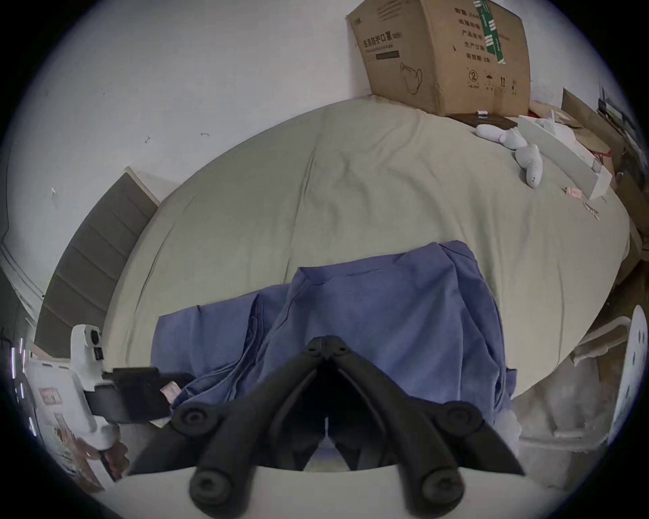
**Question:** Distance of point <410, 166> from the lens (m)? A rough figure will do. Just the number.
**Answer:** 0.28

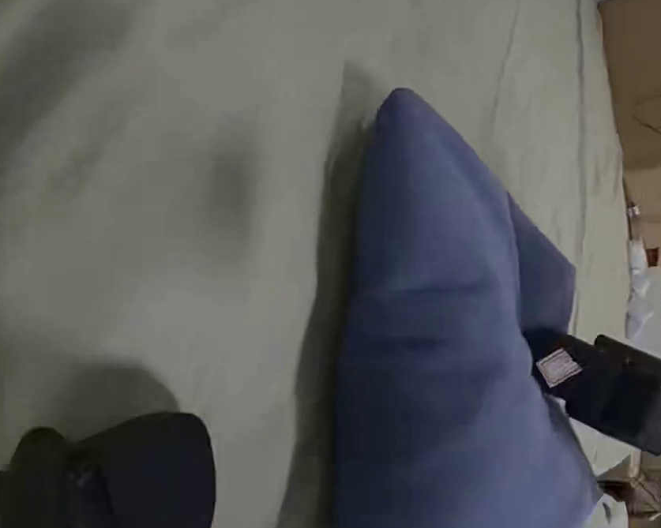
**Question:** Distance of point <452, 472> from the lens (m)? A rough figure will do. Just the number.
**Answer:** 0.11

